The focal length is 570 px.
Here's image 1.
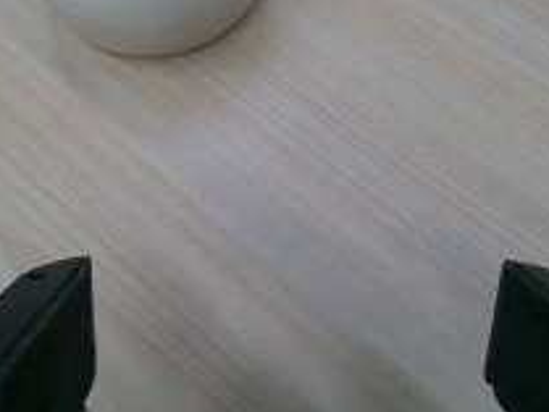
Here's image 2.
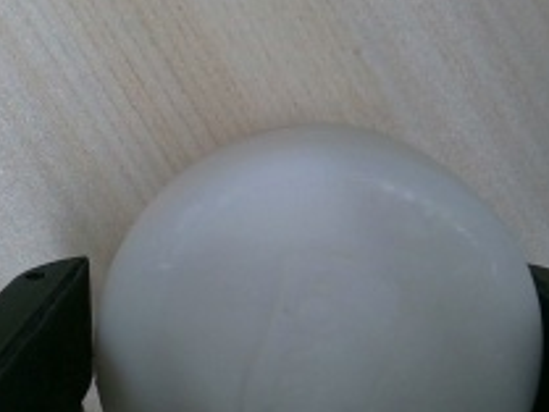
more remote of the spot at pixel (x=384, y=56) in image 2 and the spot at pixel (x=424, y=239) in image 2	spot at pixel (x=384, y=56) in image 2
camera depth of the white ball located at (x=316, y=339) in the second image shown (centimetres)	7.0
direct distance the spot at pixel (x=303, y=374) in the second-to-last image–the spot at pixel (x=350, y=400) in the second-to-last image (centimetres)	1.2
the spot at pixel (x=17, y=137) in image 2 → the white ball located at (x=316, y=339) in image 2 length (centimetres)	6.9
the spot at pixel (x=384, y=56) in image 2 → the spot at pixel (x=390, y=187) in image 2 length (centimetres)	4.5
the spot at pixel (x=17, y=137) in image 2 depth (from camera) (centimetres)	10.4
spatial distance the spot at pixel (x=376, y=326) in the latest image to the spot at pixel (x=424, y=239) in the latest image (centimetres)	1.2
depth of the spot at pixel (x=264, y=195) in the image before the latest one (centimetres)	14.5
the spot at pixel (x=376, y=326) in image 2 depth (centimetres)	7.0
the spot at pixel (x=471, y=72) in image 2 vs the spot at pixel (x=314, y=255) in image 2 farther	spot at pixel (x=471, y=72) in image 2
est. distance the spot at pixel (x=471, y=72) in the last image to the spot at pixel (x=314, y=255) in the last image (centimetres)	6.0
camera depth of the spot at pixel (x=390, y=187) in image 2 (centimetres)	7.1
